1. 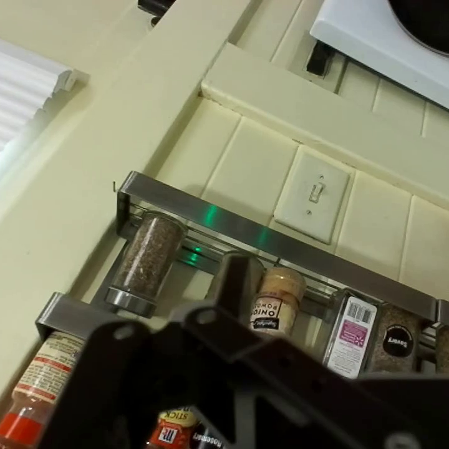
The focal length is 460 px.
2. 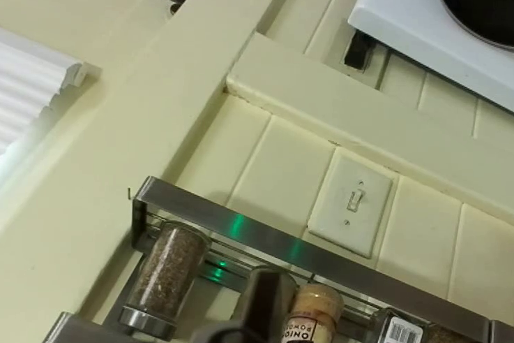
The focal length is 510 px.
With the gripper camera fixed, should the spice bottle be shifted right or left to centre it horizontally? right
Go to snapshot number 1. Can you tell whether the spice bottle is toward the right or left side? left
